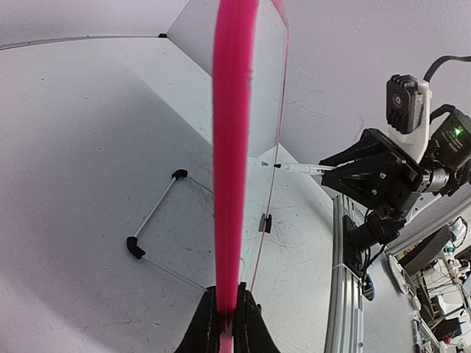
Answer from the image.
Compared with the fingertips, the pink strip @ (x=236, y=16) sits off to the side by 0.1 centimeters right.
Relative to the gripper, the marker @ (x=313, y=169) is on the right.
Relative to the camera, the pink strip @ (x=236, y=16) sits at a depth of 3.6 centimeters.
In the gripper frame, the pink strip @ (x=236, y=16)'s up/down displacement from the approach line is 9.5 centimeters up.
Depth-wise, along the approach, the marker @ (x=313, y=169) lies in front of the fingers by 14.7 centimeters.
